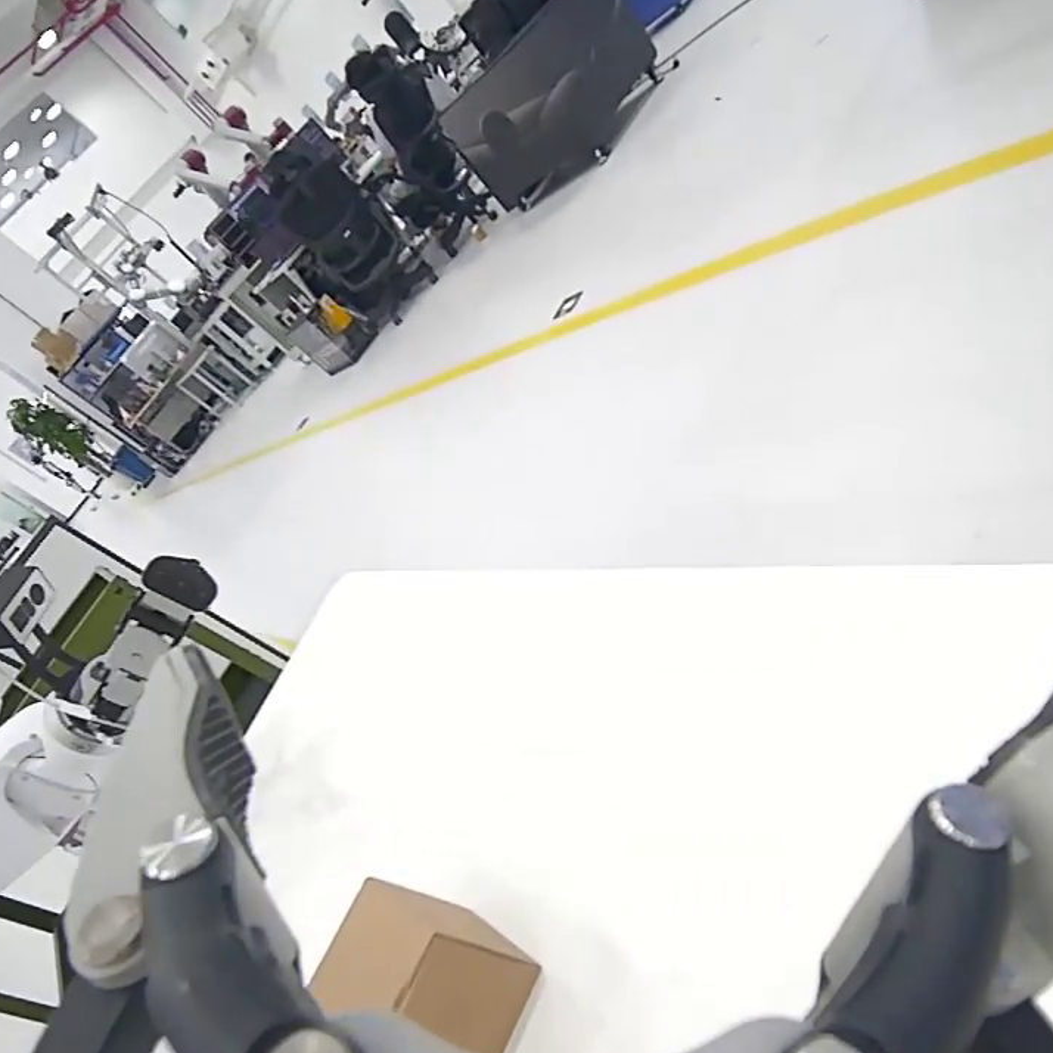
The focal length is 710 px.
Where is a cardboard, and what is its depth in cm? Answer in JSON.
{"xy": [407, 954], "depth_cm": 36.4}
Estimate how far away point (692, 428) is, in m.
1.761
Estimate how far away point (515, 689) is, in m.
0.561
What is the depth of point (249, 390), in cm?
563.3
